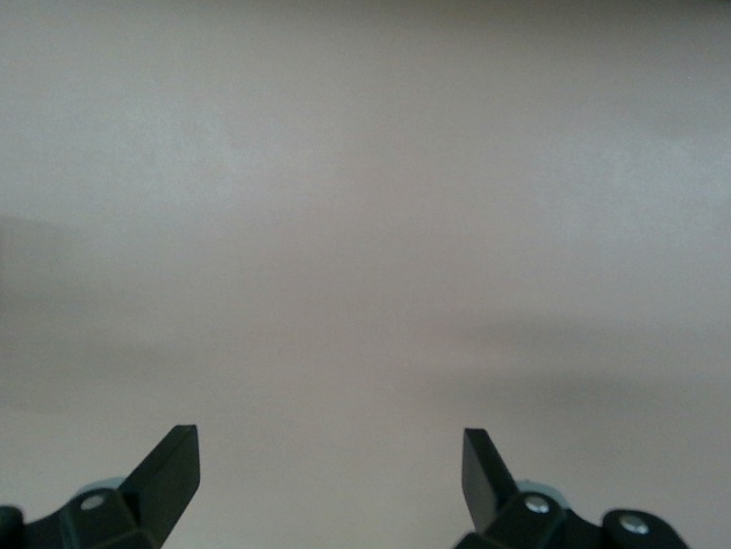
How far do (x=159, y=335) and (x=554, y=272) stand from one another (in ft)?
1.669

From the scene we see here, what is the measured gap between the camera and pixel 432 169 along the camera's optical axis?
1.796ft

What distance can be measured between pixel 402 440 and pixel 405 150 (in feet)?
1.214

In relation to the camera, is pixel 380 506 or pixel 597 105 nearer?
pixel 597 105

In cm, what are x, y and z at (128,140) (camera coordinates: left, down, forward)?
(29.2, -16.5, 55.0)

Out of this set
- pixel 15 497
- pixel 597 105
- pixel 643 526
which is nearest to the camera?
pixel 643 526

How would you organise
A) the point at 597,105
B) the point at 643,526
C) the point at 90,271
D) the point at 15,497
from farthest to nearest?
the point at 15,497 > the point at 90,271 > the point at 597,105 > the point at 643,526

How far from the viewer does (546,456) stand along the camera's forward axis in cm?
58.7

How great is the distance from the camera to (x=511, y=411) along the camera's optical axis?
0.581 meters

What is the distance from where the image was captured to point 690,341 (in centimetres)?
56.6

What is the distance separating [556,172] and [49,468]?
2.514 feet

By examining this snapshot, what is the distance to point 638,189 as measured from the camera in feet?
1.790

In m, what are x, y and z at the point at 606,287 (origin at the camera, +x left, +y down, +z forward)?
(-0.302, 0.017, 0.561)

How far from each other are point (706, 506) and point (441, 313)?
1.445 feet

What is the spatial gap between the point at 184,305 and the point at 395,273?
0.894 ft

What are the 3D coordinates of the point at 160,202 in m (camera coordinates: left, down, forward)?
(0.255, -0.089, 0.558)

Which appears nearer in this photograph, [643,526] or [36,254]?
[643,526]

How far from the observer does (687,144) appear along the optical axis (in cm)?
53.8

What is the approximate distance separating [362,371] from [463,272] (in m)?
0.180

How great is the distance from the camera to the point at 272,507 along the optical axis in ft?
1.978

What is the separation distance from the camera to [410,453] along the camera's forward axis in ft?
1.937

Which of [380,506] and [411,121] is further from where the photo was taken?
[380,506]

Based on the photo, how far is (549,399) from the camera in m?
0.578
